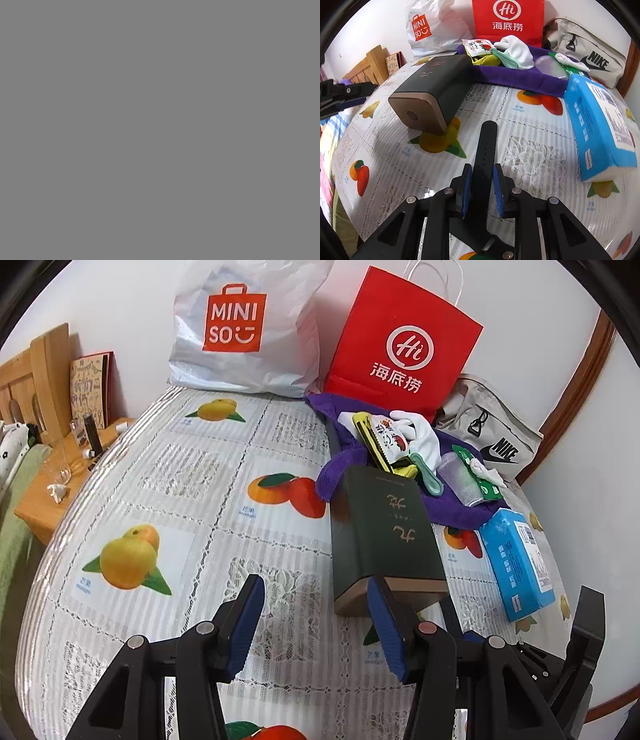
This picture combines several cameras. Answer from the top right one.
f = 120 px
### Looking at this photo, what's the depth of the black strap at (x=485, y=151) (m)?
Roughly 0.135 meters.

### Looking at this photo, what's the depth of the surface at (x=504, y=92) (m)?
Roughly 0.197 meters.

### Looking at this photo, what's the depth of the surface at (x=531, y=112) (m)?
Roughly 0.170 meters.

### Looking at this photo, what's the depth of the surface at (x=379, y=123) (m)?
Roughly 0.179 meters.

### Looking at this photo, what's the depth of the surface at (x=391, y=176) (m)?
Roughly 0.124 meters.

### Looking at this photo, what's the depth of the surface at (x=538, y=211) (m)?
Roughly 0.064 meters.

